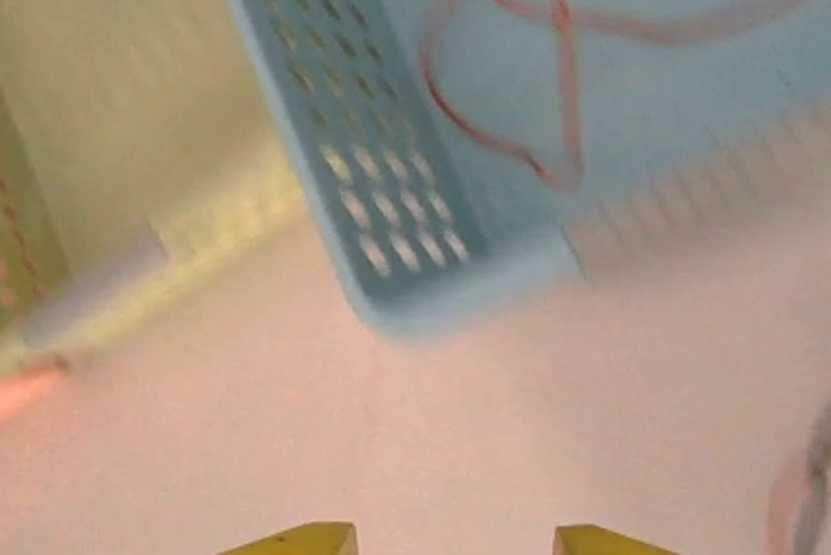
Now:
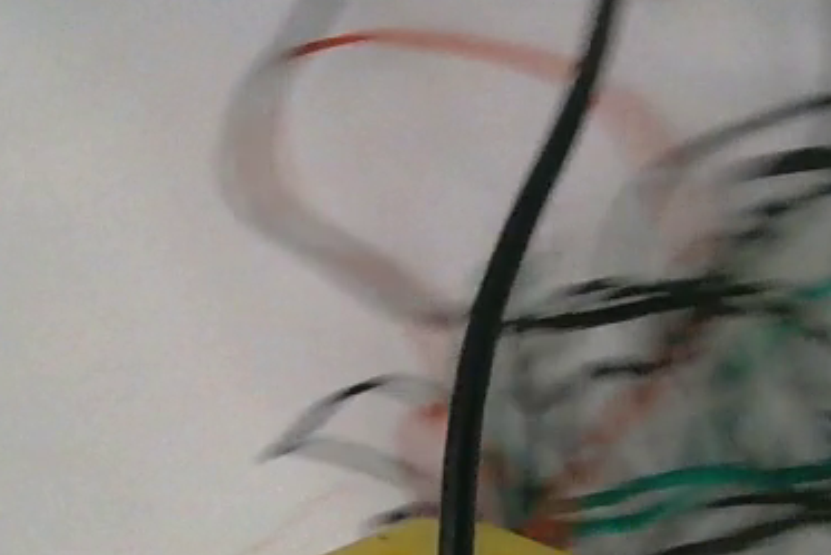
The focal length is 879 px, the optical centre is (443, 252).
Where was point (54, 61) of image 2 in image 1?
[498, 373]
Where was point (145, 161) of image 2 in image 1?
[573, 465]
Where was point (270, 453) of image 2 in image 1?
out of view
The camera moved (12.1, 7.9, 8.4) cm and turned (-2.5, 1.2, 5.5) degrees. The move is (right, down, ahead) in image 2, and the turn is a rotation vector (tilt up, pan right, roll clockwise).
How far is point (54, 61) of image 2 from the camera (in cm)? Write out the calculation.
In image 1: (498, 373)
Lens distortion: small
Corrected for the turn = (498, 373) rotated by (2.5, -1.2, -5.5) degrees = (489, 329)
Parallax in x = 489 - 54 = 435 px
Pixels from centre = 489 - 443 = 46 px
Depth = (focal length * move right - pixels from centre * move ahead) / parallax = (879 * 12.1 - 46 * 8.4) / 435 = (10635.9 - 386.4) / 435 = 10249.5 / 435 = 23.6 cm
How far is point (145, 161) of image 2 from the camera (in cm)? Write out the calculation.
In image 1: (573, 465)
Lens distortion: small
Corrected for the turn = (573, 465) rotated by (2.5, -1.2, -5.5) degrees = (571, 412)
Parallax in x = 571 - 145 = 426 px
Pixels from centre = 571 - 443 = 128 px
Depth = (focal length * move right - pixels from centre * move ahead) / parallax = (879 * 12.1 - 128 * 8.4) / 426 = (10635.9 - 1075.2) / 426 = 9560.7 / 426 = 22.4 cm
